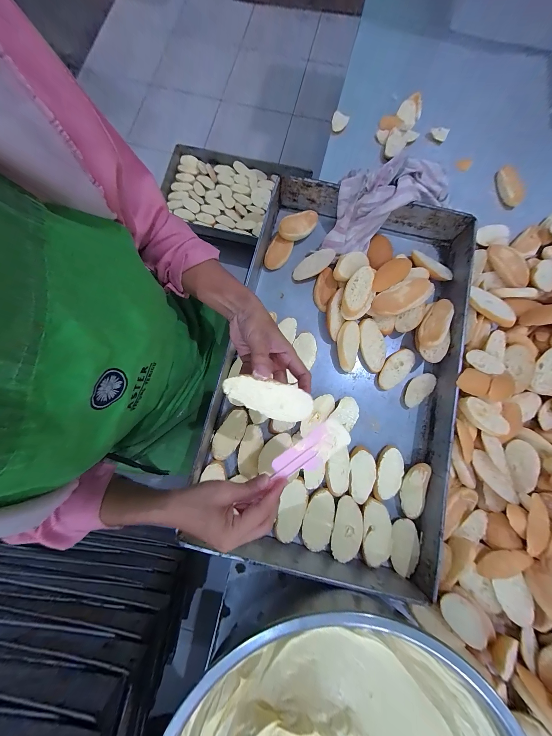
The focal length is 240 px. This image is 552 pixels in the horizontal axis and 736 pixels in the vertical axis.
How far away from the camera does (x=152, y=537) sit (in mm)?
794

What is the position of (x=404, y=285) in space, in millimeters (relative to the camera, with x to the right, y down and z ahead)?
(222, -143, 414)

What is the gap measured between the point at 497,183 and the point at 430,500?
64.9 centimetres

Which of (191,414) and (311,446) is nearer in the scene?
(311,446)

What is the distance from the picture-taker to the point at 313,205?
0.475 metres

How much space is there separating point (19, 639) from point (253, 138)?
2.200 meters

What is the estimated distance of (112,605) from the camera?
527 mm

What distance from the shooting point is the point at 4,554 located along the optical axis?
0.612 m

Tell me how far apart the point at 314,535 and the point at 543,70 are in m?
1.152

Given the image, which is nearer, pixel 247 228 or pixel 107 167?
pixel 107 167

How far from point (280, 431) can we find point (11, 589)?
70.9 centimetres

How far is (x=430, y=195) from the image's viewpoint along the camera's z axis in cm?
44.8

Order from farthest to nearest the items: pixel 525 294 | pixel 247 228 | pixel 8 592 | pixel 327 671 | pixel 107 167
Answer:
pixel 247 228
pixel 8 592
pixel 525 294
pixel 327 671
pixel 107 167

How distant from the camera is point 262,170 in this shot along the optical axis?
3.511ft

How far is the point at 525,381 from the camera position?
405mm

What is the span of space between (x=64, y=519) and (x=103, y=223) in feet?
0.978

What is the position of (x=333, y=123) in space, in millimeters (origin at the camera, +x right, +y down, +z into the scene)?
(124, -530, 521)

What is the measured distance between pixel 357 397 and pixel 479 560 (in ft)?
0.997

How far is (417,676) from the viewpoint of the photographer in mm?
247

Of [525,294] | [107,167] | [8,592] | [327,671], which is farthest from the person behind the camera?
[8,592]

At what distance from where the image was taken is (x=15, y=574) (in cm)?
56.4

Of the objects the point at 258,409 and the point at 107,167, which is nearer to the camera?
the point at 107,167

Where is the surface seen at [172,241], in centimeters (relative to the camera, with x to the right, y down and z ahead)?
(-13.5, -16.4, 31.2)
